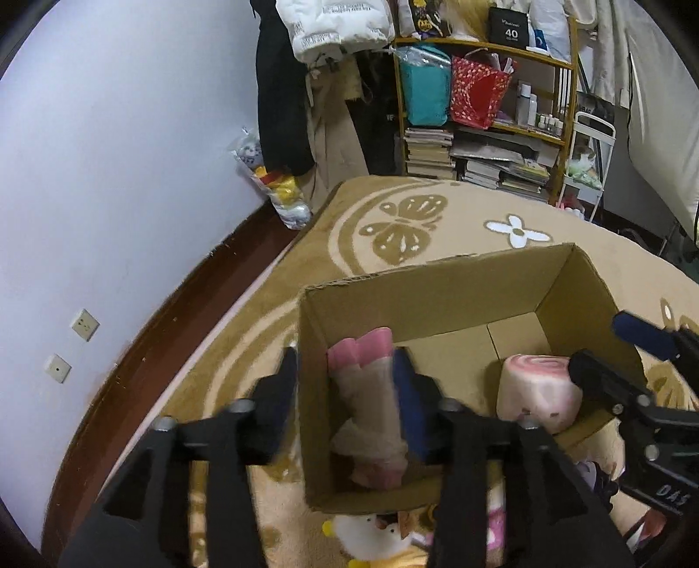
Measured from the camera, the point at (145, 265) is 77.9 centimetres away.
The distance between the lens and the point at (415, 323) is 23.8 centimetres.
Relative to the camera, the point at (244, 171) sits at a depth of 104.1 centimetres.
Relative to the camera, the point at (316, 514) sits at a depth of 16.9 centimetres.
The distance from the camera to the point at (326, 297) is 19.5 centimetres.
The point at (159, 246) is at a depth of 81.0 centimetres.
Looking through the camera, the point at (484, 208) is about 41.2 centimetres away.
